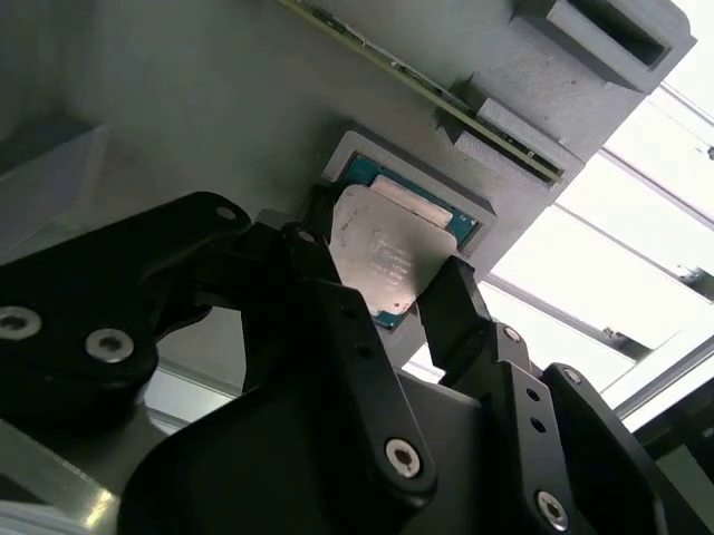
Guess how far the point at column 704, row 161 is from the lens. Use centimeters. 15.2 centimeters
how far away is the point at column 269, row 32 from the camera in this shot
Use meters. 0.128 meters
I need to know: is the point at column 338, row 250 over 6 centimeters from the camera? Yes
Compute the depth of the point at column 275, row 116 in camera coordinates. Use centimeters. 14.1 centimeters
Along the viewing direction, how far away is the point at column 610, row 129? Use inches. 5.5 inches
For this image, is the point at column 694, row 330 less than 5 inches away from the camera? No
